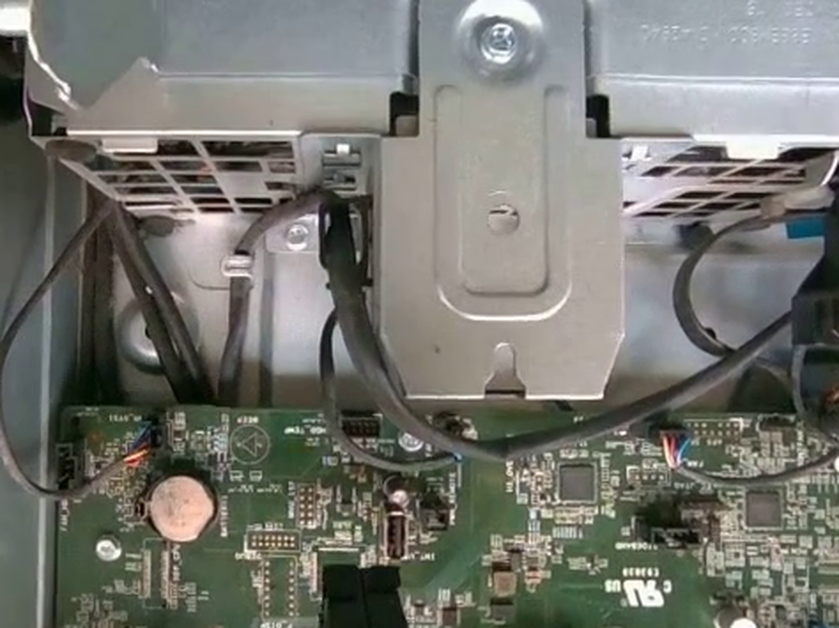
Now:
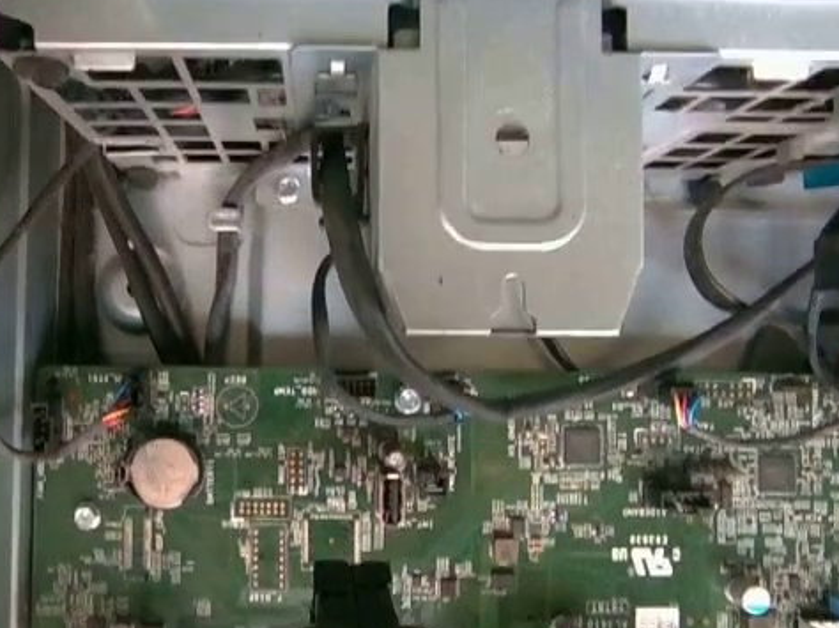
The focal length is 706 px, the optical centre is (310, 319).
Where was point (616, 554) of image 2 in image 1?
[610, 586]
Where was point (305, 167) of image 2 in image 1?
[313, 219]
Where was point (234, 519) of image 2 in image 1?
[247, 551]
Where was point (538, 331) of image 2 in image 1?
[528, 395]
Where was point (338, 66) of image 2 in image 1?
[344, 147]
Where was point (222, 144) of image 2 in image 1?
[235, 200]
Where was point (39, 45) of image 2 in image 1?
[70, 132]
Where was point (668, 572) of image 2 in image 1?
[659, 603]
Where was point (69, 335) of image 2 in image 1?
[91, 374]
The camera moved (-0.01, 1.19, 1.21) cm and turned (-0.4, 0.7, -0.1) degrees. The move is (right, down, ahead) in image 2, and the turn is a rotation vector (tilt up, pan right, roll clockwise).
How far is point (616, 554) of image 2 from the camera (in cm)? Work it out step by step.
Same point in image 1: (610, 586)
Lens distortion: small
With the camera's turn undone = (610, 586) rotated by (0.4, -0.7, 0.1) degrees = (599, 580)
Parallax in y = 580 - 554 = 26 px
Pixels from centre = 580 - 319 = 261 px
Depth = (focal length * move down - pixels from centre * move ahead) / parallax = (706 * 1.19 - 261 * 1.21) / 26 = (840.14 - 315.81) / 26 = 524.33 / 26 = 20.2 cm
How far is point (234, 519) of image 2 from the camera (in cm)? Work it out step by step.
Same point in image 1: (247, 551)
Lens distortion: small
With the camera's turn undone = (247, 551) rotated by (0.4, -0.7, 0.1) degrees = (238, 546)
Parallax in y = 546 - 519 = 27 px
Pixels from centre = 546 - 319 = 227 px
Depth = (focal length * move down - pixels from centre * move ahead) / parallax = (706 * 1.19 - 227 * 1.21) / 27 = (840.14 - 274.67) / 27 = 565.47 / 27 = 20.9 cm
